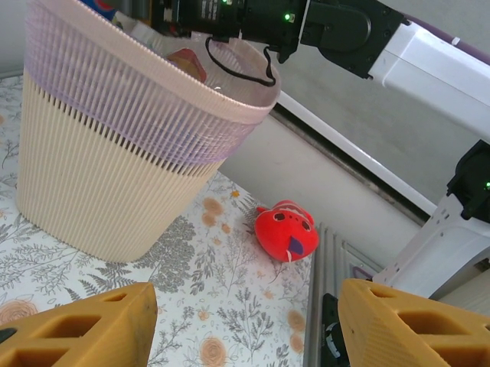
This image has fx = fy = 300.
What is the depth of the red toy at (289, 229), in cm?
61.1
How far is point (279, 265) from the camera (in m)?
0.604
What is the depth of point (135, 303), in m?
0.079
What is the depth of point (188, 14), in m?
0.271
